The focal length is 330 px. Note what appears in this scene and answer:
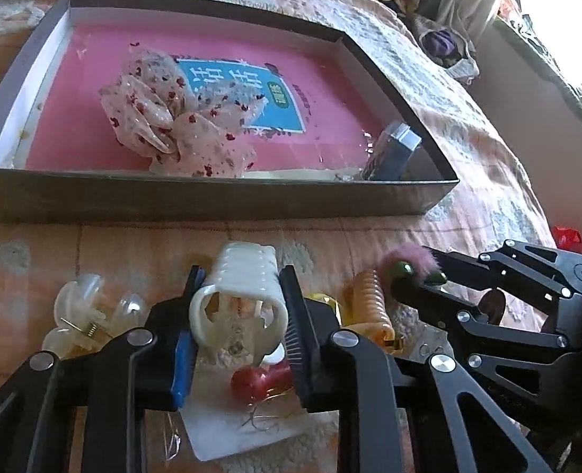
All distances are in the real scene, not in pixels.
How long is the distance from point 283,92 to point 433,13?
5.889ft

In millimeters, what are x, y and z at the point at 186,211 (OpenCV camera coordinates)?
(-50, -12, 149)

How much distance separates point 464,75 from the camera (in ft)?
4.063

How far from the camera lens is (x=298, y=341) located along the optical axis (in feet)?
0.279

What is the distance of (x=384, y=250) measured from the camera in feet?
0.705

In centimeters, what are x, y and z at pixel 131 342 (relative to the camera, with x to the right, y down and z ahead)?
(-3.9, 2.8, 7.3)

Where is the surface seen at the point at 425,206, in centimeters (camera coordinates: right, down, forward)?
(10.6, -2.1, 24.1)

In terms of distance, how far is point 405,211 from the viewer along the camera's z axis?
234 millimetres

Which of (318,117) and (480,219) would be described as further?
(480,219)

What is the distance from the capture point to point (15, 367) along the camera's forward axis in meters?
0.091

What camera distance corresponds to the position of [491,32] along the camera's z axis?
1292 mm

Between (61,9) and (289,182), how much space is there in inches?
9.72

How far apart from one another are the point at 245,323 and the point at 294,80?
0.810 ft

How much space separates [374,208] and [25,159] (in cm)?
21.6

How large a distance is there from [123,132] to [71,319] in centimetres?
8.5

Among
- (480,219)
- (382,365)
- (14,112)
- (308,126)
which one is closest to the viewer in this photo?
(382,365)

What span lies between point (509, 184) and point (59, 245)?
514 mm

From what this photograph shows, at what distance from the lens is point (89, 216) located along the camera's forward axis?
0.429ft

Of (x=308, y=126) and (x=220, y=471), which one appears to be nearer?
(x=220, y=471)

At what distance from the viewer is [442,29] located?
128.4 cm

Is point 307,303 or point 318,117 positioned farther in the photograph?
point 318,117

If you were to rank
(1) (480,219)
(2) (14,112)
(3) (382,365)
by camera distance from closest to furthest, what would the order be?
1. (3) (382,365)
2. (2) (14,112)
3. (1) (480,219)

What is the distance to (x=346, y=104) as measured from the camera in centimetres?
29.0
